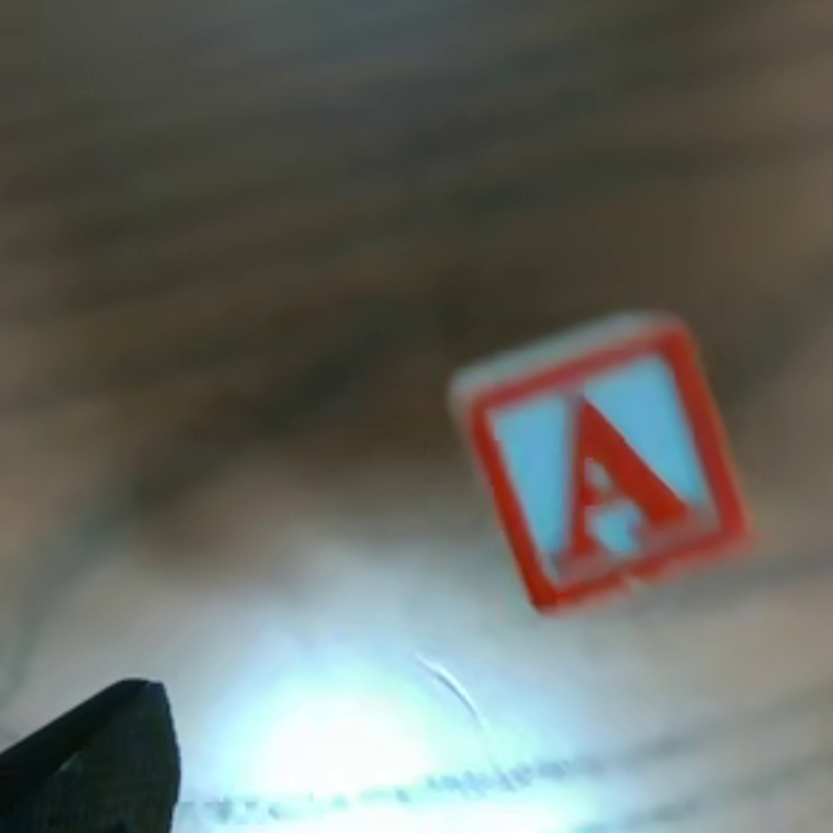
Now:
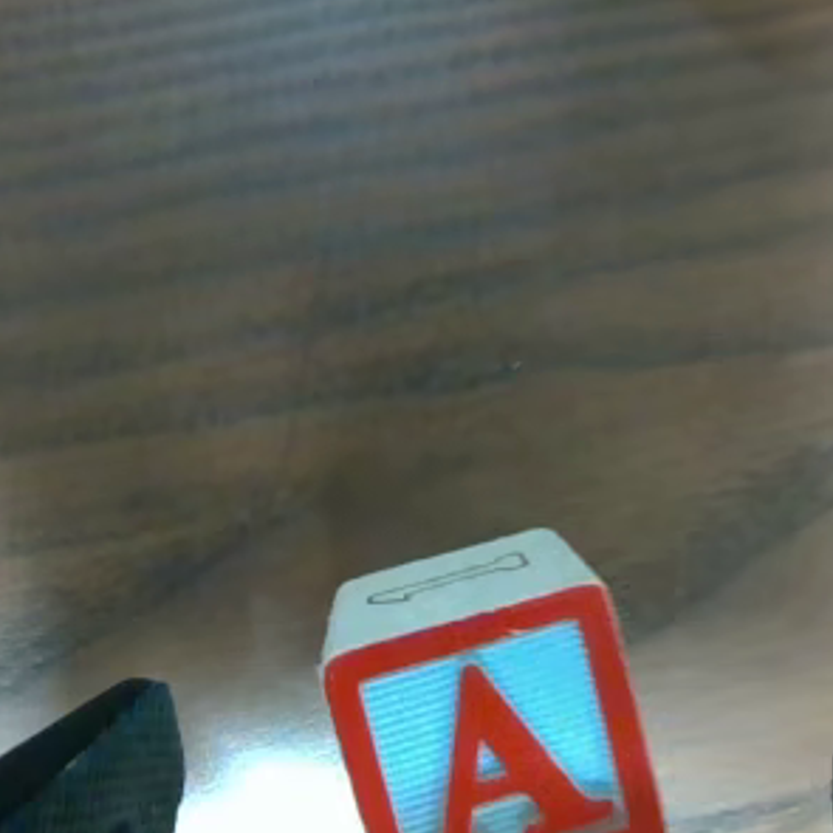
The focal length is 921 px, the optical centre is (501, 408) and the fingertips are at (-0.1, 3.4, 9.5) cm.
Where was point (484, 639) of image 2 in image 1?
[589, 376]
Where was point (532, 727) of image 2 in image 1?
[634, 446]
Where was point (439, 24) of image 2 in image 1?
out of view
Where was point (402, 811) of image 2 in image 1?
[532, 516]
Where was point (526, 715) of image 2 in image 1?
[629, 437]
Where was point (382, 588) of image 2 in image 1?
[494, 361]
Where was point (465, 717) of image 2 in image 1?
[578, 440]
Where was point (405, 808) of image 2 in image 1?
[534, 514]
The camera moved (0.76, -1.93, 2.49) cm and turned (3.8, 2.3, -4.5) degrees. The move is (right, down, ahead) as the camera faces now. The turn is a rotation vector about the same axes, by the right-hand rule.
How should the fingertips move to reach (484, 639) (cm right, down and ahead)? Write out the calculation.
In image 1: (589, 376)
Lens distortion: small
With the camera's turn undone = (589, 376) rotated by (-3.8, -2.3, 4.5) degrees = (552, 443)
Disparity in y = 443 − 639 = -196 px
Pixels from centre = 443 − 408 = 35 px
Depth = (focal length × move down − pixels from centre × move ahead) / disparity = (921 × (-1.93) − 35 × 2.49) / (-196) = (-1777.53 − 87.15) / (-196) = -1864.68 / (-196) = 9.5 cm
Right of the camera = (x − centre x) × depth / focal length = (484 − 501) × 9.5 / 921 = -0.2 cm
Down from the camera = (y − centre y) × depth / focal length = (639 − 408) × 9.5 / 921 = 2.4 cm
From the fingertips = (right, down, depth) − fingertips = (-0.2, 2.4, 9.5) − (-0.1, 3.4, 9.5) = (-0.1, -1.0, 0.0) cm
Would closing now pinch that exact spot? yes
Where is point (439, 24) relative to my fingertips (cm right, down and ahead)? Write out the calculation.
In image 1: out of view, so can't triangulate
Depth by eye ≈ 11.7 cm
Right of the camera = (x − centre x) × depth / focal length = (439 − 501) × 11.7 / 921 = -0.8 cm
Down from the camera = (y − centre y) × depth / focal length = (24 − 408) × 11.7 / 921 = -4.9 cm
From the fingertips = (right, down, depth) − fingertips = (-0.8, -4.9, 11.7) − (-0.1, 3.4, 9.5) = (-0.7, -8.3, 2.2) cm
Would closing now pinch that exact spot? no
